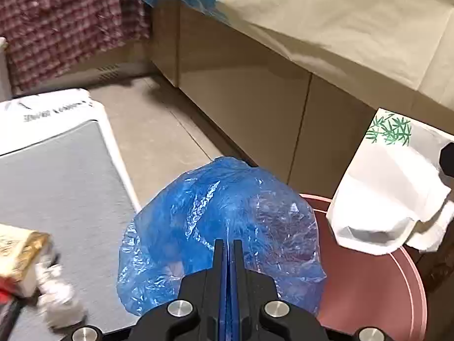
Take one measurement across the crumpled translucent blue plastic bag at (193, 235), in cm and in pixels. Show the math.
True span: about 10.2 cm
Endpoints: (123, 237), (318, 234)
Span in the image = sqrt((318 - 123)^2 + (237 - 234)^2) = 195 px
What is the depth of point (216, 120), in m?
0.83
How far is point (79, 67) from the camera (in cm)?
114.1
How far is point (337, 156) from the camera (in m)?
0.46
